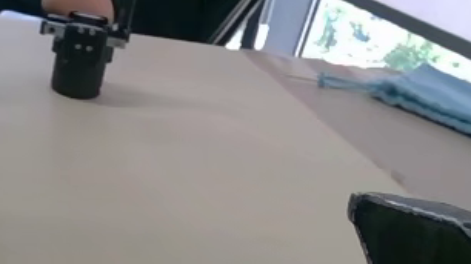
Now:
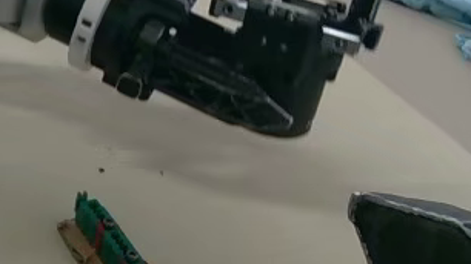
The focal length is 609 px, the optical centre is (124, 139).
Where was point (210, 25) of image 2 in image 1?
moved
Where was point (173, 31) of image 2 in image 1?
moved
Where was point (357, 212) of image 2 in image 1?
on the gripper
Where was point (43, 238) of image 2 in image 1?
out of view
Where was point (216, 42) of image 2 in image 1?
moved
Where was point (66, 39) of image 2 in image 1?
moved
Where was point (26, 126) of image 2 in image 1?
out of view
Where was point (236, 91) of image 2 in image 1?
moved
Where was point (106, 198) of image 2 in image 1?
out of view
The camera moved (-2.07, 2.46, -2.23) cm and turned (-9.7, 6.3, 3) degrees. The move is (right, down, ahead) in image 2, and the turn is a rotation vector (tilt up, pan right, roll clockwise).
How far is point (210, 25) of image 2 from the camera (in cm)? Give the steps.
In image 1: it moved, so can't triangulate
Depth ≈ 30.4 cm
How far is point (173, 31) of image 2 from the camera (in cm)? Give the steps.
In image 1: it moved, so can't triangulate
Depth ≈ 30.8 cm
